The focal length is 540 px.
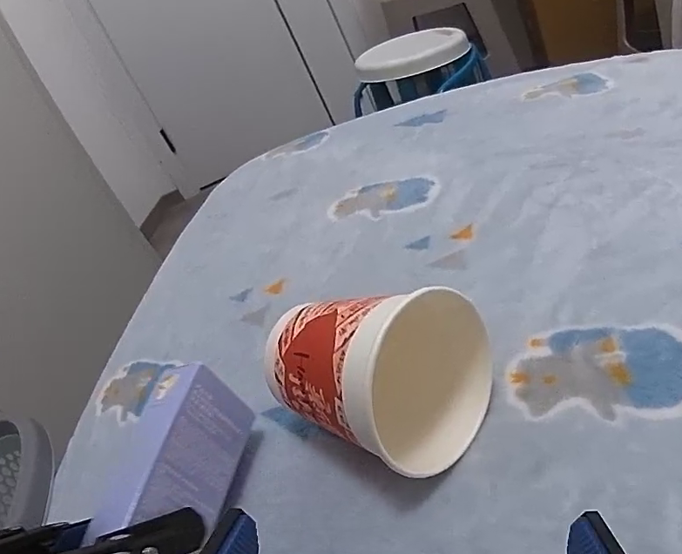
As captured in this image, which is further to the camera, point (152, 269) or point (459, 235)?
point (152, 269)

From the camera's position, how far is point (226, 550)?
9.4 cm

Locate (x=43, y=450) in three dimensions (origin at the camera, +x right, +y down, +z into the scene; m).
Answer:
(-0.221, 0.113, 0.333)

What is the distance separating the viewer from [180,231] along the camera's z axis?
1.910m

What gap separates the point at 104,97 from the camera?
1826 mm

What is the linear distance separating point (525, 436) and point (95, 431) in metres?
0.287

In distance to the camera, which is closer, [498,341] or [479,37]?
[498,341]

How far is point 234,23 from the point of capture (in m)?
1.689

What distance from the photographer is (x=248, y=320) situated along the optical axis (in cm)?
35.2

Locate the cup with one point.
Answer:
(388,377)

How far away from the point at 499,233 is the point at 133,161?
1.915 m

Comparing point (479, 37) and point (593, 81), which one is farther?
point (479, 37)

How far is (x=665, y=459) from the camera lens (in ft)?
0.529

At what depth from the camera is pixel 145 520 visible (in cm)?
18.4

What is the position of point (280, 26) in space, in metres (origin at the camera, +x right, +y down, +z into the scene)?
(-0.227, -0.861, 1.683)

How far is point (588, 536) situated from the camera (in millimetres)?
92

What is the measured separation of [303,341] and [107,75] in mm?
2024
